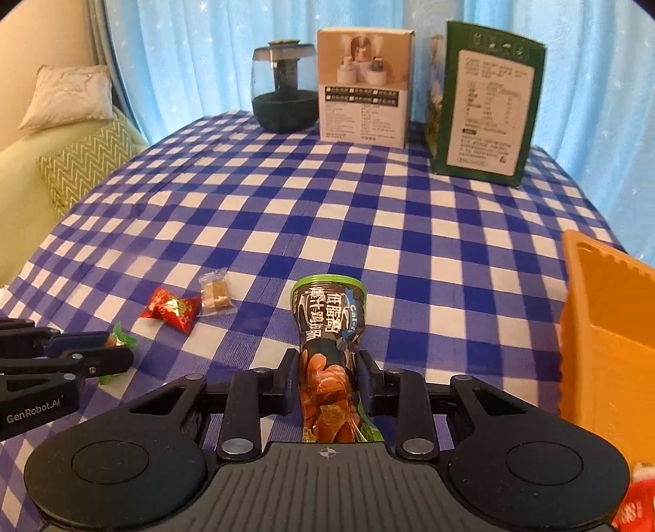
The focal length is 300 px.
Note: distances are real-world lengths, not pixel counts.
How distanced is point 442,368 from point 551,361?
91 mm

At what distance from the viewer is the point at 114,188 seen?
39.2 cm

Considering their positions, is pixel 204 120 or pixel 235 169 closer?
pixel 235 169

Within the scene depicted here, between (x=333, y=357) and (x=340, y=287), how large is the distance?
44mm

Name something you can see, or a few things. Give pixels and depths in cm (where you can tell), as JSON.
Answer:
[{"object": "orange bin", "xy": [609, 340]}, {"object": "red packet", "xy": [633, 505]}, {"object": "long dark green snack packet", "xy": [328, 328], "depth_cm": 14.7}]

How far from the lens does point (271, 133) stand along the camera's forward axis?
49.5 centimetres

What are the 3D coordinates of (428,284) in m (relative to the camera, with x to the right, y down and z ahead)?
(0.079, 0.014, 0.234)

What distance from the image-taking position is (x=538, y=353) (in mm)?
181

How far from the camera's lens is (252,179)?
0.36m

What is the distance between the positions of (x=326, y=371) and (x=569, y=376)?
15.6 centimetres

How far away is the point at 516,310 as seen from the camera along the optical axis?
0.21m

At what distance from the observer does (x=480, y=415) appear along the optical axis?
0.204 feet

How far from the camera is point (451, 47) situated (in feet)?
0.83

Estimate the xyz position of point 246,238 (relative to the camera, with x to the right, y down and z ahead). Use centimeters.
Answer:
(-7.5, -2.6, 28.3)

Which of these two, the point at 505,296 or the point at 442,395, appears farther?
the point at 505,296

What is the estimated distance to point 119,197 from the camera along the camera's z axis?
368mm

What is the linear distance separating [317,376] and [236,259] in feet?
0.55

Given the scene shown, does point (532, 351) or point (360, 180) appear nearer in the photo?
point (532, 351)
